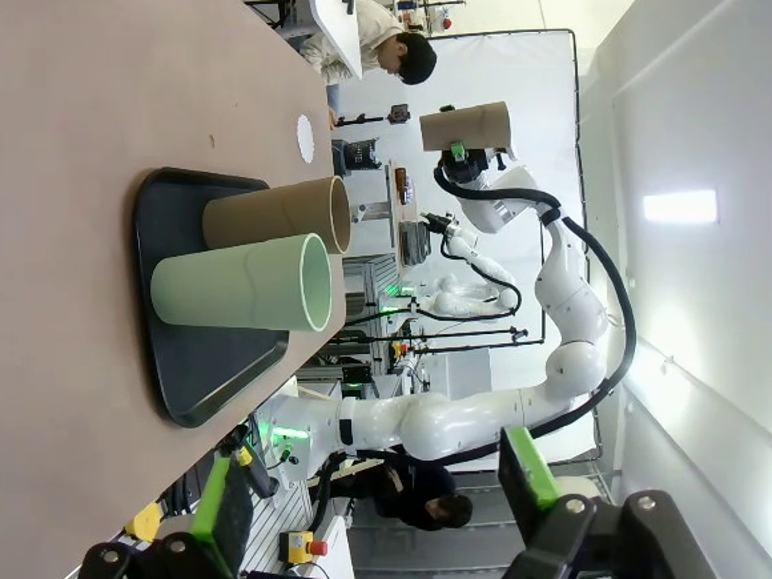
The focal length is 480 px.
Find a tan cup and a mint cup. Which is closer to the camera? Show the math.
Tan cup: at (274, 213), depth ≈ 50.1 cm
Mint cup: at (234, 290), depth ≈ 39.4 cm
Compare the depths: 39.4 < 50.1
Closer: mint cup
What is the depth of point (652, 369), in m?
3.17
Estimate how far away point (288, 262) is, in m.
0.39
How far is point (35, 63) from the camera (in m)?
0.27
